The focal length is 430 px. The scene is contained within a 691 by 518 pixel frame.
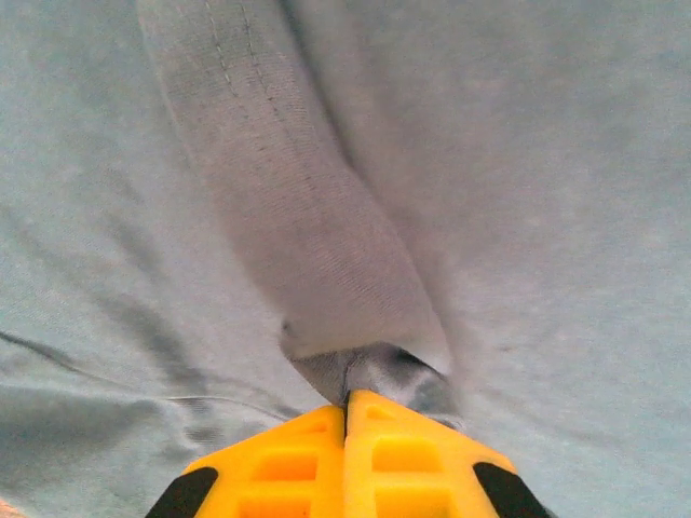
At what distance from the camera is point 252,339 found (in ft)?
0.454

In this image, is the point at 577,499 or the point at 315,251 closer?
the point at 315,251

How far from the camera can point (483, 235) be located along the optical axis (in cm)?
12.1

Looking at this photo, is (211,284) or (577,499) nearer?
(211,284)

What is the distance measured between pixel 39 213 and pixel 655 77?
0.566 ft

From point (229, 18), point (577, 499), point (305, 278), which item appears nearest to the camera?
point (229, 18)

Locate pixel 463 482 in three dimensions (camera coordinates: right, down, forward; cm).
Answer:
(1.7, 3.1, 5.9)

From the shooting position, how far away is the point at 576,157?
11.2 cm

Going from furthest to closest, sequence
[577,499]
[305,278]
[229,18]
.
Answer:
[577,499]
[305,278]
[229,18]

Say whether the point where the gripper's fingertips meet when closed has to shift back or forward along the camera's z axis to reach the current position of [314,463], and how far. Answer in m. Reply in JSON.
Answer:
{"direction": "back", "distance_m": 0.023}

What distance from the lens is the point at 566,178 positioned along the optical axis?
0.114 m

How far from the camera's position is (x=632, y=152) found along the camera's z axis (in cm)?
11.1

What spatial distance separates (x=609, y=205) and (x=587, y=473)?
0.329 ft

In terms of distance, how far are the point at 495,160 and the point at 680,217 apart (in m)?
0.055

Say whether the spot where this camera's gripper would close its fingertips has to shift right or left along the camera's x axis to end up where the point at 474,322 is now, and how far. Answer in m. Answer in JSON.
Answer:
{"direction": "right", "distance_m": 0.041}

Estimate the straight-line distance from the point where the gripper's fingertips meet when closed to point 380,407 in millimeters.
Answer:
12

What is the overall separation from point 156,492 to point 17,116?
0.455 ft

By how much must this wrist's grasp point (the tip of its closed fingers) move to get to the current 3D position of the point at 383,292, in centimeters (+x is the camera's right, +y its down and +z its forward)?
(1.2, -2.5, 3.1)

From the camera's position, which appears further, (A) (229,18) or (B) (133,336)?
(B) (133,336)

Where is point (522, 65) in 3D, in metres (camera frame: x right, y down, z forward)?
(0.045, -0.048, 0.105)

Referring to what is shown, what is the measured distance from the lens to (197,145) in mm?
115

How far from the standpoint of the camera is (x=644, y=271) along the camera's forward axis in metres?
0.123

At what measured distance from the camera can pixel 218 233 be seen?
0.412 feet

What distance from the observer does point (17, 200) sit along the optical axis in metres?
0.125

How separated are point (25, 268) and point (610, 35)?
17.7cm

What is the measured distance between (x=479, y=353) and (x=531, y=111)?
2.90 inches

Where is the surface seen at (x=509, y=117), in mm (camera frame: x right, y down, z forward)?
(44, -37, 109)
